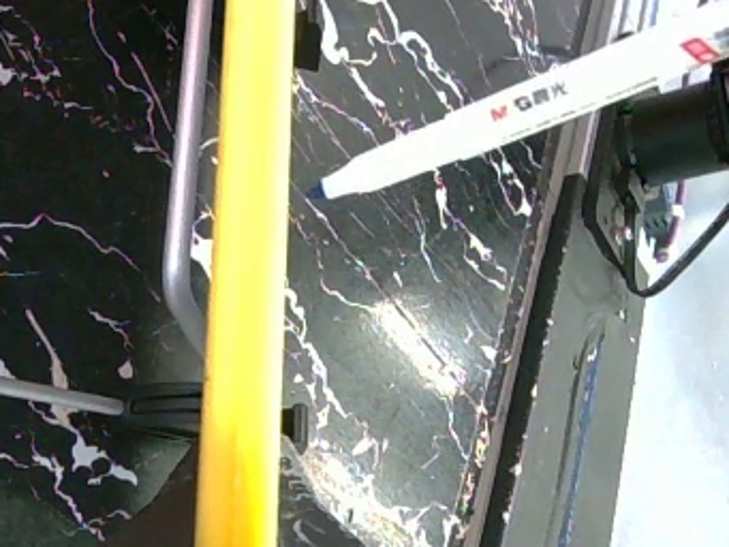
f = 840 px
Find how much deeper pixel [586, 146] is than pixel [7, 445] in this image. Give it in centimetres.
36.4
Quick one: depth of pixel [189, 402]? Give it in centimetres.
24.6
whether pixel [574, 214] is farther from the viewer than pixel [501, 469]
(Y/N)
Y
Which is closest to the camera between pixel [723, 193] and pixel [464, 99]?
pixel [464, 99]
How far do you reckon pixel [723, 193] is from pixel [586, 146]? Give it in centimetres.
34.0
